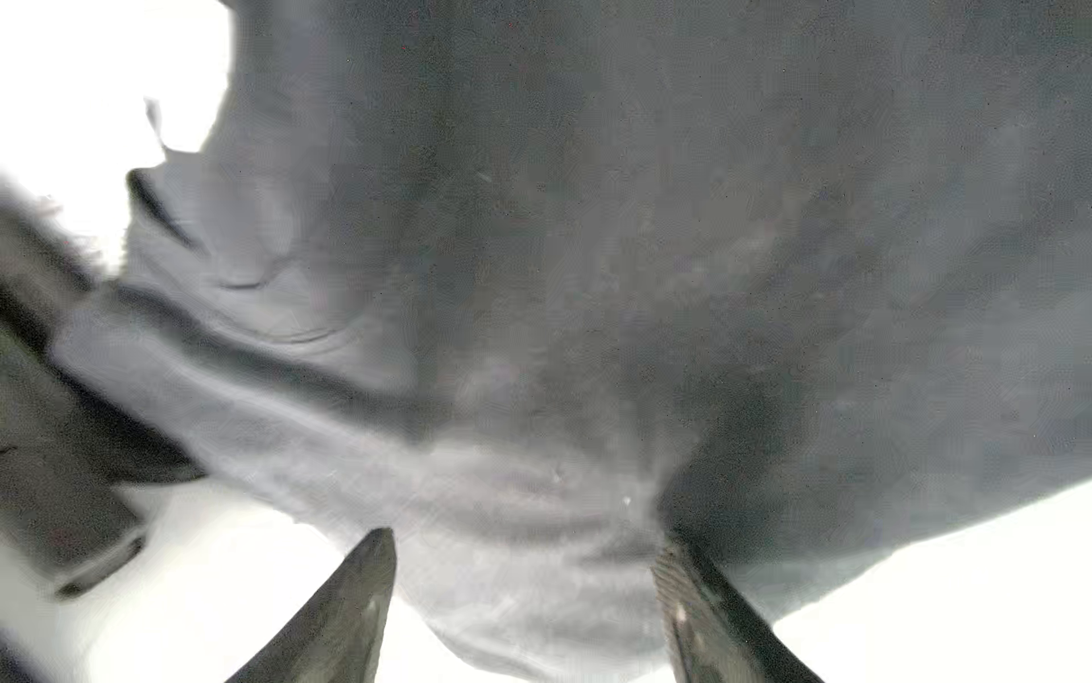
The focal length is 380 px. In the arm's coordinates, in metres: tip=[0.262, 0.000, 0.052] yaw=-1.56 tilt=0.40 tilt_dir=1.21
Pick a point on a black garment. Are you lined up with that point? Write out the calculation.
Black garment: pixel (563, 276)
Spot straight below the gripper: (544, 503)
Offset right in the image: about 0.003 m
Offset up in the image: about 0.061 m
Image right, in the arm's axes = (cos(yaw), sin(yaw)) = (cos(-1.56), sin(-1.56)) = (0.011, -1.000)
Image up, in the arm's axes = (-sin(yaw), cos(yaw)) = (1.000, 0.011)
Move = offset right * image right + offset up * image up = 0.003 * (0.011, -1.000) + 0.061 * (1.000, 0.011) = (0.061, -0.002) m
Goal = tip + move = (0.262, 0.000) + (0.061, -0.002) = (0.323, -0.002) m
Distance to move = sqrt(0.061^2 + (-0.002)^2) = 0.061 m
Lined up (within 0.02 m)? 0.061 >= 0.02, so no
